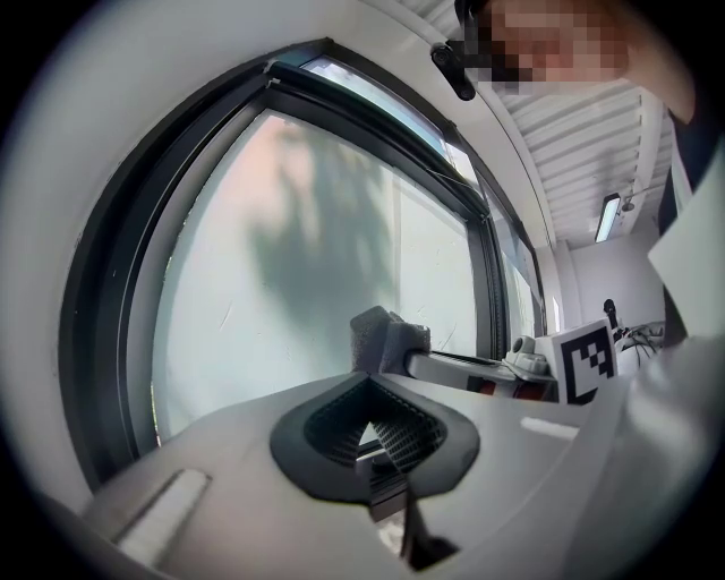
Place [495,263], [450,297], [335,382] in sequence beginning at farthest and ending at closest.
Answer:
[495,263], [450,297], [335,382]

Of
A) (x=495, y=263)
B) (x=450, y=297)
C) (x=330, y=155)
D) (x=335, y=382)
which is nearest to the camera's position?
(x=335, y=382)

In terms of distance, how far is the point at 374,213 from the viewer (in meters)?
0.376

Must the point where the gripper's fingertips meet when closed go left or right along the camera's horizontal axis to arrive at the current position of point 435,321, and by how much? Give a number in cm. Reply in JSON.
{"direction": "right", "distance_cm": 17.4}

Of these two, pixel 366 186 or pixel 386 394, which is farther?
pixel 366 186

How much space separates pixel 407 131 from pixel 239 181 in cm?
42.4

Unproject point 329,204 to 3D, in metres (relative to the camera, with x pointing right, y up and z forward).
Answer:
(-0.071, 0.167, 0.318)

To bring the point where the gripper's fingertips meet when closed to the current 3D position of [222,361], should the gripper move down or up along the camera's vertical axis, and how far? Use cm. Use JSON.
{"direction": "down", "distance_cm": 4.8}

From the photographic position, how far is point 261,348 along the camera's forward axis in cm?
21.4

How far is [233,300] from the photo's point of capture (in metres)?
0.207

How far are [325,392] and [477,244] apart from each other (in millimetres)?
739

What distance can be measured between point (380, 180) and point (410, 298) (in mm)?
319

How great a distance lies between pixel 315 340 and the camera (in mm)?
258

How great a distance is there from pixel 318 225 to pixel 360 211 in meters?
0.110

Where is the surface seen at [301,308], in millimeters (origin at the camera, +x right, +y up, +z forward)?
(-98, -33, 257)

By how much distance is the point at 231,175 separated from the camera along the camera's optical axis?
0.224 m

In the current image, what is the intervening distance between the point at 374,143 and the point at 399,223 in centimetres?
23.4

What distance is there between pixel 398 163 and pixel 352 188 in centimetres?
20.3

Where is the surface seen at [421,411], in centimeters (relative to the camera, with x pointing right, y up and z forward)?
(2.5, -5.4, 6.3)

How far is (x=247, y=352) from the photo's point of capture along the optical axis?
0.204m

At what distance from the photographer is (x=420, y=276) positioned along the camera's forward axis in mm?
419

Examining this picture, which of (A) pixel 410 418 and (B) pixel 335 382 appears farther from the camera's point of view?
(B) pixel 335 382

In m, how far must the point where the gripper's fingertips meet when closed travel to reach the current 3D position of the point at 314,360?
0.176

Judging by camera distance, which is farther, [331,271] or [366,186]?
[366,186]

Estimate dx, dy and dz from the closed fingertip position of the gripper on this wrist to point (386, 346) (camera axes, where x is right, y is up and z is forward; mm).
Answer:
(14, -4, 52)

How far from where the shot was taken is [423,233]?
18.23 inches

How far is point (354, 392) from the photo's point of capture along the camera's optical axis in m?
0.086
